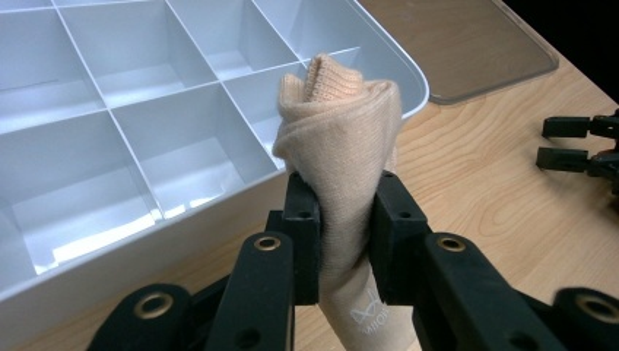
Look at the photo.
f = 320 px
Prompt: Please tell me the depth of the rolled beige sock at (339,125) as seen from the camera. Use millimeters.
Response: 78

Prompt: Give an estimate of the distance between pixel (396,265) and the rolled beige sock at (339,125). Use millimeters.
Response: 37

Prompt: How much distance separates the camera from pixel (524,53)? Use millimeters.
Response: 462

Prompt: I'd like the distance from the camera to pixel (126,16). Use millimeters.
Response: 204

Prompt: how much deeper in the frame is pixel (245,206) than pixel (396,265)
Use millimeters.
Response: 84

Prompt: Say which is more distant from the camera: pixel (170,198) or pixel (383,72).
Response: pixel (383,72)

Prompt: So how far away from us is pixel (235,122) in this picture? Use millimeters.
Response: 192

